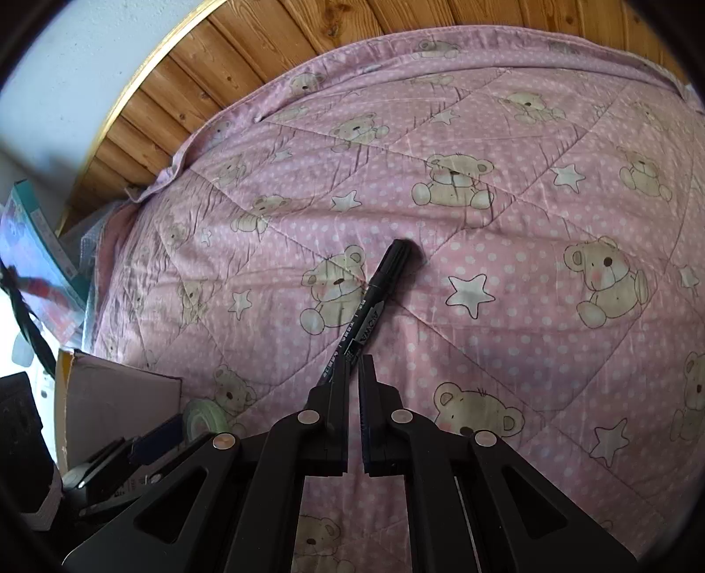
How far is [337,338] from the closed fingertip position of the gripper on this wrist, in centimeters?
4.2

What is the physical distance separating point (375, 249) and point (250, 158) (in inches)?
9.23

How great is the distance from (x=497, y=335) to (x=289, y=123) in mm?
332

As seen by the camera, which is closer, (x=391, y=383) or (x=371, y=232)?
(x=391, y=383)

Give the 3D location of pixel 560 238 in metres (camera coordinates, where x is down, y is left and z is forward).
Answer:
(-0.033, -0.129, 0.126)

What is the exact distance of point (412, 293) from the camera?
15.8 cm

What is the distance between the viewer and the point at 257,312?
20.6cm

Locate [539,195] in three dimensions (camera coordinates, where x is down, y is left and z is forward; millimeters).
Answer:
(-64, -128, 141)

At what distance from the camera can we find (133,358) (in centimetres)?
29.3

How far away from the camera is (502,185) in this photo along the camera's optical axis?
0.156m

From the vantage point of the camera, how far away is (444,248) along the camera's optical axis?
6.15 inches

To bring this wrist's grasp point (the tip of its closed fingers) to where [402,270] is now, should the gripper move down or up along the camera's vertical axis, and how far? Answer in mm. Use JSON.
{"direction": "up", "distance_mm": 49}

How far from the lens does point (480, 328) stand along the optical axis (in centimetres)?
13.4

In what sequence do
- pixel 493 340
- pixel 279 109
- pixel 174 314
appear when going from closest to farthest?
pixel 493 340
pixel 174 314
pixel 279 109

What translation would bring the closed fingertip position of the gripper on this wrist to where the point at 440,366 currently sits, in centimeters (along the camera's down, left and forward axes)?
(0.3, -4.8, 0.7)

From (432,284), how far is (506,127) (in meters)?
0.160

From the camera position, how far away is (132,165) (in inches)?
16.41

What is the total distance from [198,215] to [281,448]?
0.334m

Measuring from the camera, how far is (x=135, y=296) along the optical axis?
0.336 metres

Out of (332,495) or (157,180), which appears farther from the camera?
(157,180)

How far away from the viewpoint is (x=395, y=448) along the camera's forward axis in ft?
0.226

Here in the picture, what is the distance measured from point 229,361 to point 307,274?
0.320 feet

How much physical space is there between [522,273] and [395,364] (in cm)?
9.0

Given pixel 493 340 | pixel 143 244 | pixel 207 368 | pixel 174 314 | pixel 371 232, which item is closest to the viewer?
pixel 493 340

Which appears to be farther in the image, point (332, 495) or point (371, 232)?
point (371, 232)

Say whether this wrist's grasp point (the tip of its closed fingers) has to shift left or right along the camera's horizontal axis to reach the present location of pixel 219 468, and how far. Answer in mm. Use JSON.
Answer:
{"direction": "left", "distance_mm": 34}

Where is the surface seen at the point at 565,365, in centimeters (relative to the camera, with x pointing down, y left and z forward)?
(3.8, -11.3, 10.5)
